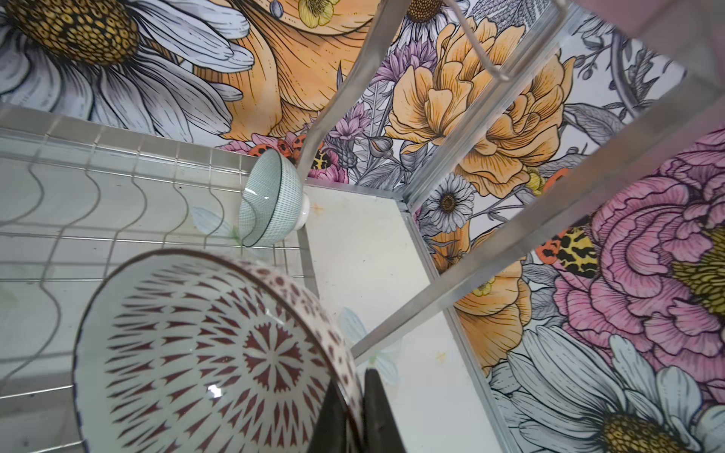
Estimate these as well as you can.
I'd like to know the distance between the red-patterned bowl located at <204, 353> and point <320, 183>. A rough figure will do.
About 17 inches
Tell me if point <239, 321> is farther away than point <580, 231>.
No
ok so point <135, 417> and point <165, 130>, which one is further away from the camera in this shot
Point <165, 130>
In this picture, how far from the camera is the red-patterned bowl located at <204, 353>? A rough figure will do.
About 5 inches
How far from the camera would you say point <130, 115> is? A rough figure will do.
About 14 inches
